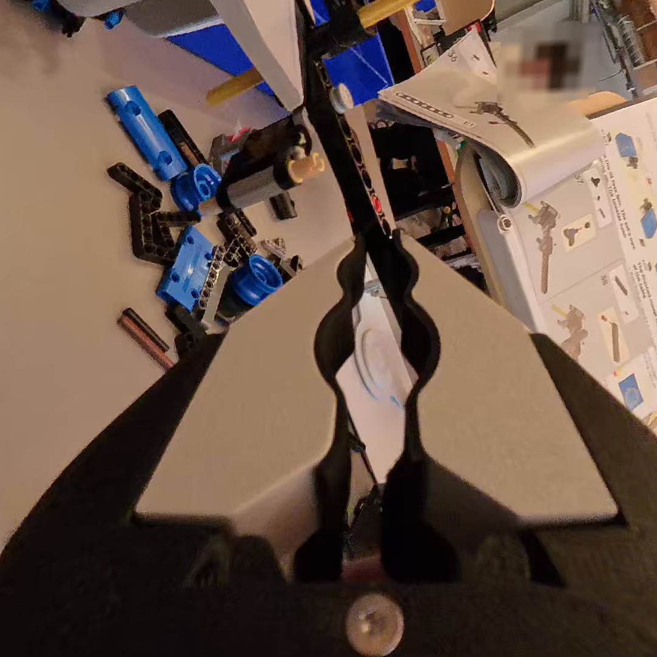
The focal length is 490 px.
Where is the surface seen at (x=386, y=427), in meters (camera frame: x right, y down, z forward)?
(0.062, 0.097, 0.497)

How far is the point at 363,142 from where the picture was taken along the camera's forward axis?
0.698 metres

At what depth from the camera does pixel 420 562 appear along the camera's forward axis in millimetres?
75

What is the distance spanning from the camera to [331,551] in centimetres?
34.1

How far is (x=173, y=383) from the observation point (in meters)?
0.087

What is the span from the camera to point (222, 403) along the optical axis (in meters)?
0.082

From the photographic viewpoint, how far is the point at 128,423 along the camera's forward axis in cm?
8.1

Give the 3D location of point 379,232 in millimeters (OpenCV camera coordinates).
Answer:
(16, -28, 138)

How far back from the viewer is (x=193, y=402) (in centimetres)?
8.3

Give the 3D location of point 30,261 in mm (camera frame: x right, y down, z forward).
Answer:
(-130, -31, 231)

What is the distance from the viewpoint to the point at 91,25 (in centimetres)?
29.6

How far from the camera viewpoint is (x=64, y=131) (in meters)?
0.262

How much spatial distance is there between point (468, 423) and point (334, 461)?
2.1 cm
